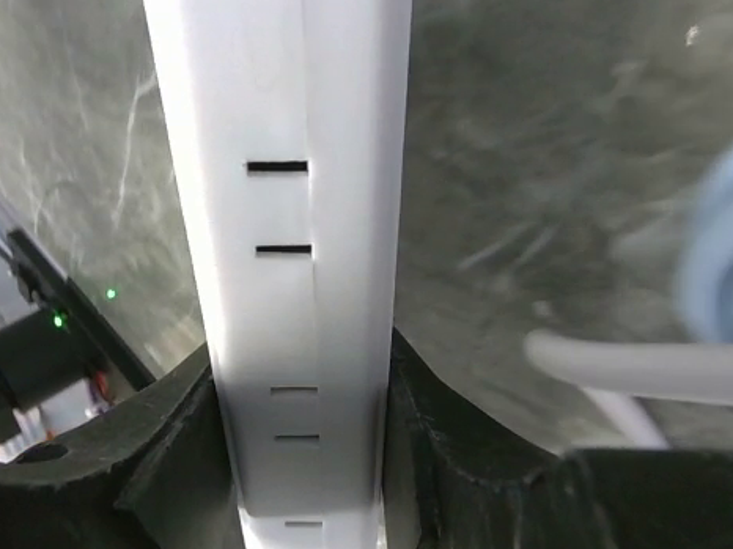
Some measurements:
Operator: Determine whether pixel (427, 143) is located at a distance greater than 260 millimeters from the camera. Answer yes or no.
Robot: no
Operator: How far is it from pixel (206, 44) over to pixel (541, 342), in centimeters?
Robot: 10.9 centimeters
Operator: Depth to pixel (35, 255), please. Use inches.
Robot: 18.1 inches
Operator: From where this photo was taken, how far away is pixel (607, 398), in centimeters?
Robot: 14.2 centimeters
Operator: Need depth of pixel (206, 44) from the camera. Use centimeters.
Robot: 6.7 centimeters
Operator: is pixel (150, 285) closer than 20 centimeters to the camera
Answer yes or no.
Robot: no
